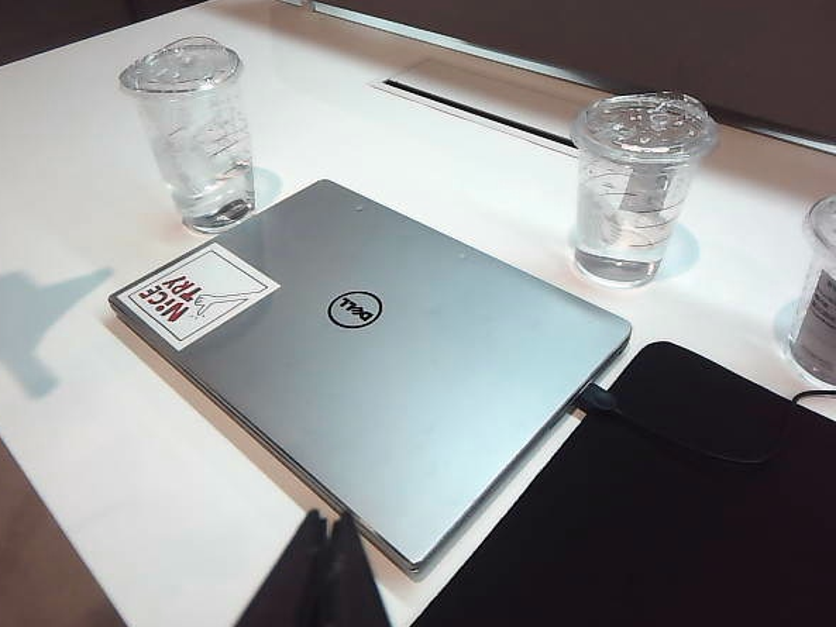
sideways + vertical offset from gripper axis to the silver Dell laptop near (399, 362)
0.3 in right / 7.2 in down

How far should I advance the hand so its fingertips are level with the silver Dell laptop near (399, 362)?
~10.9 in

